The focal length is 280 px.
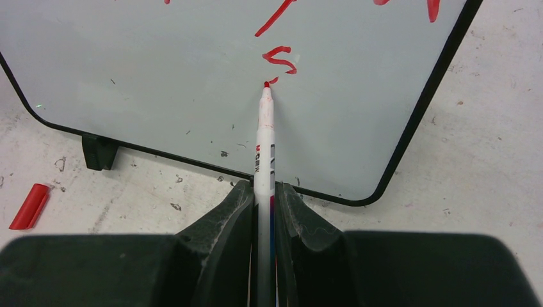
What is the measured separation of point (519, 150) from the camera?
228 millimetres

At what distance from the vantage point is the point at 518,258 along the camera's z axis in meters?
0.209

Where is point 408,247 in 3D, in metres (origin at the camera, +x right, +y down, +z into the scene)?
(0.016, 0.011, 0.031)

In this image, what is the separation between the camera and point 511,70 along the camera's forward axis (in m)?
0.245

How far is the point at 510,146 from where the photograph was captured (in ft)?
0.752

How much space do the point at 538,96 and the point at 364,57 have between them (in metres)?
0.207

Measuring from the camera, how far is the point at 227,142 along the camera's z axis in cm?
20.3

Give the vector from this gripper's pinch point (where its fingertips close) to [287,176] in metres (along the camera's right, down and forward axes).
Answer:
(0.017, -0.001, 0.059)

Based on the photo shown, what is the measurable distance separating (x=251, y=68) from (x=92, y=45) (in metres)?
0.112

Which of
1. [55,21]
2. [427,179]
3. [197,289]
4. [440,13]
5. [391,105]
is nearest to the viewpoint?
[197,289]

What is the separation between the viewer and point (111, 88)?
201mm

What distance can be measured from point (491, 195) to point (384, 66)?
0.537 ft

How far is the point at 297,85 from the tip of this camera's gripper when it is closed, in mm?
62

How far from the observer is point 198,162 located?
9.28 inches

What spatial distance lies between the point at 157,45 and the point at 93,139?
105mm

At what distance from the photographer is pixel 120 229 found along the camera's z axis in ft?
0.781

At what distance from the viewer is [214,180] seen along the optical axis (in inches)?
9.53

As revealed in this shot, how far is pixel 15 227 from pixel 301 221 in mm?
275

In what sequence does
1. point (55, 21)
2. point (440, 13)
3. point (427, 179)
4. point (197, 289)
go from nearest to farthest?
point (197, 289), point (440, 13), point (55, 21), point (427, 179)

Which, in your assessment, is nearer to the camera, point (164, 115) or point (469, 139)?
point (164, 115)

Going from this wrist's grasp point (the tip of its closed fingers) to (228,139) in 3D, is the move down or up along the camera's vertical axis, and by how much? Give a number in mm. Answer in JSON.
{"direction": "up", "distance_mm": 28}

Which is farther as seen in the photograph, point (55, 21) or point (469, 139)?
point (469, 139)

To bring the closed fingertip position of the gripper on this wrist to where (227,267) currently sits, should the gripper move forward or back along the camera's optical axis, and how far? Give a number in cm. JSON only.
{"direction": "back", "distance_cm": 9.6}

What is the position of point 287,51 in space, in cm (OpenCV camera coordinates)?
(1.0, -5.6, 15.2)

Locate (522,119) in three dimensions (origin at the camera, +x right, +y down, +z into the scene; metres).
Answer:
(0.216, -0.028, 0.234)

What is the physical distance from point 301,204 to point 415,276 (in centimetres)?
7.6

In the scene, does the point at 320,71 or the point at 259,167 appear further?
the point at 320,71
